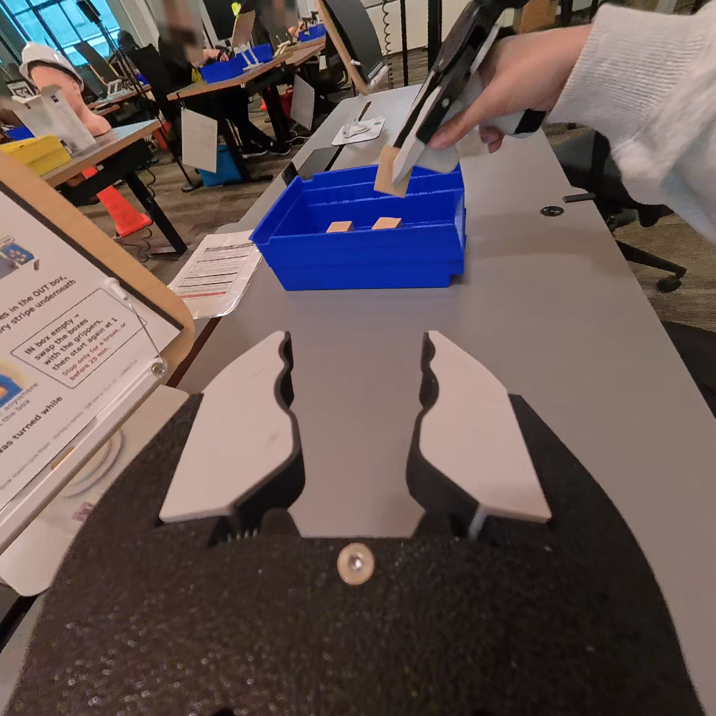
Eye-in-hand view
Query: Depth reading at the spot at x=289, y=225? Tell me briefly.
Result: That's 20.4 inches.
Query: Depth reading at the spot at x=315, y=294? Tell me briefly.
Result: That's 19.0 inches.
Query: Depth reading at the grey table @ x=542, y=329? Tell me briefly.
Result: That's 13.9 inches.
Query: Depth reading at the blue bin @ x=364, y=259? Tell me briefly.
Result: That's 16.3 inches.
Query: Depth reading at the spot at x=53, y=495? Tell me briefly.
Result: That's 9.4 inches.
